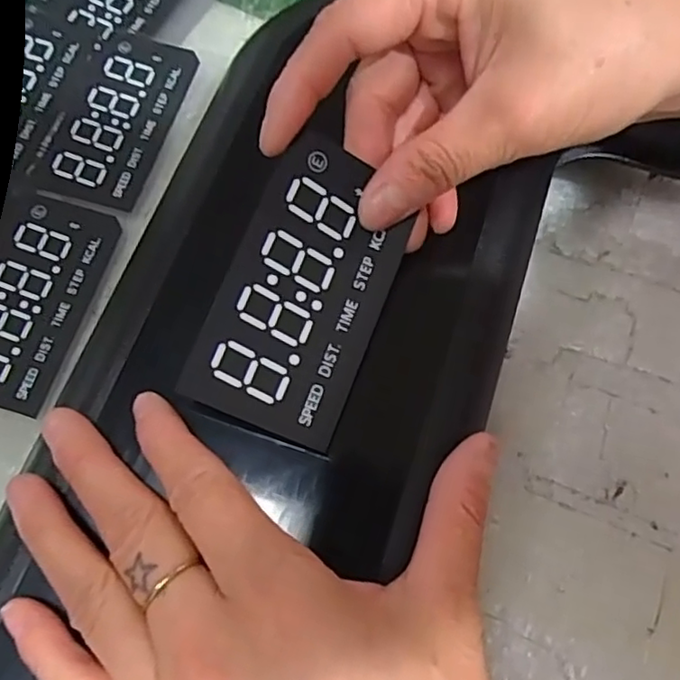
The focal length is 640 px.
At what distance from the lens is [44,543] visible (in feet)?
0.580

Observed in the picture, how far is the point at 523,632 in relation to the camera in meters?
0.229

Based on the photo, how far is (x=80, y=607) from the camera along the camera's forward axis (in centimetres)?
16.7

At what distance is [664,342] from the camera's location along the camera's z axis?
0.859 feet

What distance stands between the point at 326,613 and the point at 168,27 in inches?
11.26

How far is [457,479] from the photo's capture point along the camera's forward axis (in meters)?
0.191

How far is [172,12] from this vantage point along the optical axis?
32.2 centimetres

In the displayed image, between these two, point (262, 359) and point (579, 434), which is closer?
point (262, 359)

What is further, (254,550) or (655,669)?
(655,669)

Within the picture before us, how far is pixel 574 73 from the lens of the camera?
0.185 meters

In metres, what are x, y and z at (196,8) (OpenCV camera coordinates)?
(-0.073, -0.168, 0.325)

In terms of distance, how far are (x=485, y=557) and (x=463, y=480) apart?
0.211 ft

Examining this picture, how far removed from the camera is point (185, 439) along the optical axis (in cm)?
18.6

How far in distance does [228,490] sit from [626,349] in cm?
17.7

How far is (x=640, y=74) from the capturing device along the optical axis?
191mm

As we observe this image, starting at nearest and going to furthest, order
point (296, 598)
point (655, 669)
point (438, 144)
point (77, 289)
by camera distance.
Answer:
point (296, 598) → point (438, 144) → point (655, 669) → point (77, 289)

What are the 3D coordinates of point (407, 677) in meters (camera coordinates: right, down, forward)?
(0.016, 0.079, 0.151)

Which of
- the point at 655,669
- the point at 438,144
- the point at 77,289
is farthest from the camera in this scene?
the point at 77,289

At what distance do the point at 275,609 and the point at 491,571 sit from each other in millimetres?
114

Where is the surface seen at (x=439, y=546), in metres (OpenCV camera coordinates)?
(0.028, 0.058, 0.179)

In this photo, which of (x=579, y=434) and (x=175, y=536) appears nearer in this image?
(x=175, y=536)

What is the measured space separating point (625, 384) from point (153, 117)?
239 millimetres

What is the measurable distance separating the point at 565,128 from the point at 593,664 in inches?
7.16
